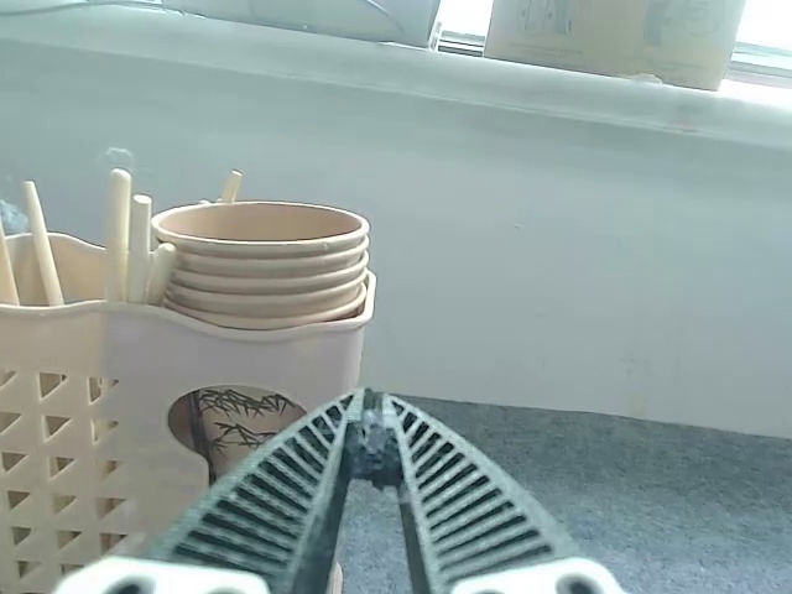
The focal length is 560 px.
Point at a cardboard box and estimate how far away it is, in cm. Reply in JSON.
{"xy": [606, 31], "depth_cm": 40.6}
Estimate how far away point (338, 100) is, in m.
0.417
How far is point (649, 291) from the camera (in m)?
0.455
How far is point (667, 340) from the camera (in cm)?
46.7
